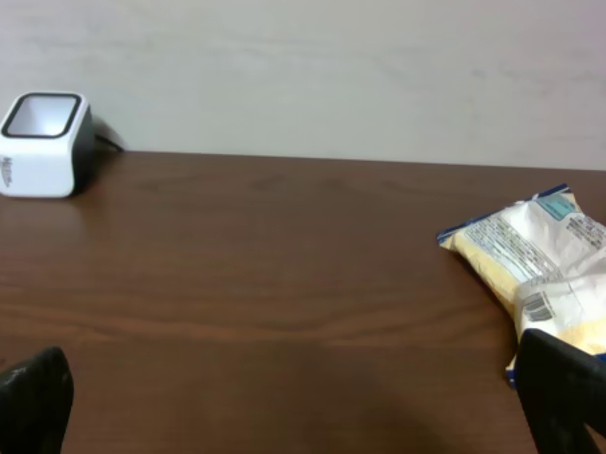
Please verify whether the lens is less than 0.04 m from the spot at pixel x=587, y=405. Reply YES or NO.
NO
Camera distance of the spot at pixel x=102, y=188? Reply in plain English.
I'd say 0.499 m.
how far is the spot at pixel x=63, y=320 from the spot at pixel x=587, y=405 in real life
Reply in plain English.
Somewhere around 0.342 m.
